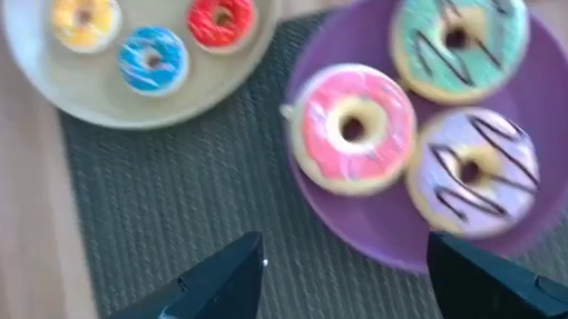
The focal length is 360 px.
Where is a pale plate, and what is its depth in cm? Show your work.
Location: (76, 86)
Edges: (15, 60), (260, 60)
Span in the image = 260 - 15 = 245 px
Physical span ~ 17.0 cm
Distance from the camera = focal length * physical span / span in the image = 360 * 17.0 / 245 = 25.0 cm
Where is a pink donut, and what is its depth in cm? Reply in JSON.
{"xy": [352, 127], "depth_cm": 24.1}
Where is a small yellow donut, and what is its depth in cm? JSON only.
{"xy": [82, 18], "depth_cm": 25.6}
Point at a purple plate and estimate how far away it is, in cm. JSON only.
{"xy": [561, 81], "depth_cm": 24.4}
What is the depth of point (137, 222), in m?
0.264
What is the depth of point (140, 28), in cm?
25.1
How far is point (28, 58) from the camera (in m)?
0.255
